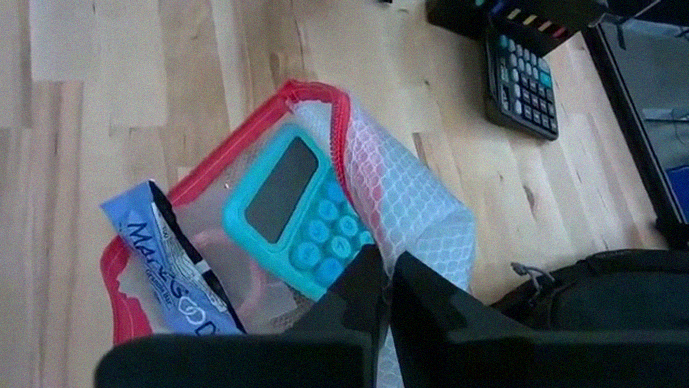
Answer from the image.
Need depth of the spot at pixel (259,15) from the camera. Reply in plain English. The depth is 33.3 centimetres.
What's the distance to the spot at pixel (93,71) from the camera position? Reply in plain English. Roughly 26.5 centimetres from the viewpoint.
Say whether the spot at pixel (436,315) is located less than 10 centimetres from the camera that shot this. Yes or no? yes
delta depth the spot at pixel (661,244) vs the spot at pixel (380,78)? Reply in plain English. Around 9.4 centimetres deeper.
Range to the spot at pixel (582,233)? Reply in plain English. I'd estimate 41.2 centimetres.
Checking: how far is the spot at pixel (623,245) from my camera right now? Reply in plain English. Close to 43.3 centimetres.
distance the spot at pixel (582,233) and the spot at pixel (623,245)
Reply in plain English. Looks like 7.2 centimetres.
